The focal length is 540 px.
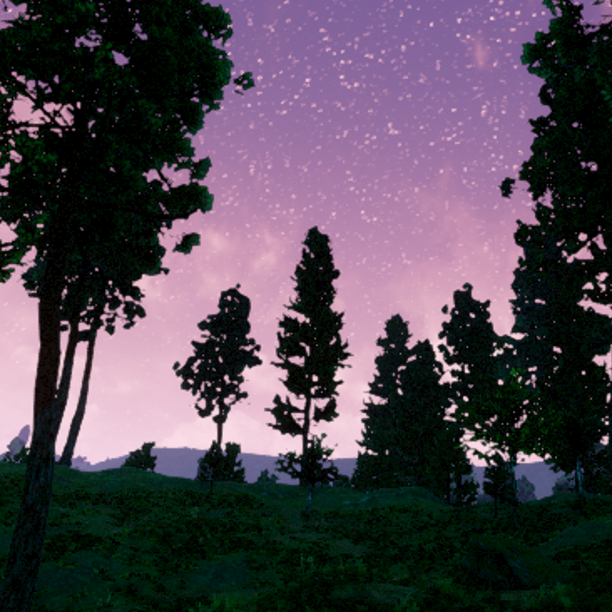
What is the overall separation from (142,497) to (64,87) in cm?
2763

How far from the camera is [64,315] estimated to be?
154ft

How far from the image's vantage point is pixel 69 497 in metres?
33.2

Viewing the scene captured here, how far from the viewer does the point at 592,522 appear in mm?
20645

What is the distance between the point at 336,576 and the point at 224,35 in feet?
50.6

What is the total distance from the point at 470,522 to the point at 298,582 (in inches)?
781

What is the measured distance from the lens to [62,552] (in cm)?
2102

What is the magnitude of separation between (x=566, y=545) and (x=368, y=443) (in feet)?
164

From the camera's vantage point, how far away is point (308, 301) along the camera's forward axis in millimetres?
49263

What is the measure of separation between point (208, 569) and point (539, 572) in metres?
12.2

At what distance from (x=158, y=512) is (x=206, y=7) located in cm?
2662

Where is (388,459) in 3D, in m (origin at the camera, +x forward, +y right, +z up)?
(57.02, 9.18, -16.76)

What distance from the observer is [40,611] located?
17766 mm

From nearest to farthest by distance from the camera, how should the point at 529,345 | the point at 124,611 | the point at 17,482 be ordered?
the point at 124,611
the point at 17,482
the point at 529,345

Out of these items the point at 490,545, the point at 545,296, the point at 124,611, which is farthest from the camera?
the point at 545,296

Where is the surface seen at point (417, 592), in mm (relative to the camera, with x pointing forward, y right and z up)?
(10684, 2327, -5949)

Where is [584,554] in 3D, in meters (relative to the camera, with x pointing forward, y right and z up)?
(16.67, 9.22, -8.22)

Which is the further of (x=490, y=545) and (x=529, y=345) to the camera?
(x=529, y=345)

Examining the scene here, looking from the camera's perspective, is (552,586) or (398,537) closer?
(552,586)

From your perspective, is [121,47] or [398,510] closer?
[121,47]

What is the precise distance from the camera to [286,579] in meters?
19.5

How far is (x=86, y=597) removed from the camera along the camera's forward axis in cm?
1819

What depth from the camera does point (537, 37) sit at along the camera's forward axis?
1398cm
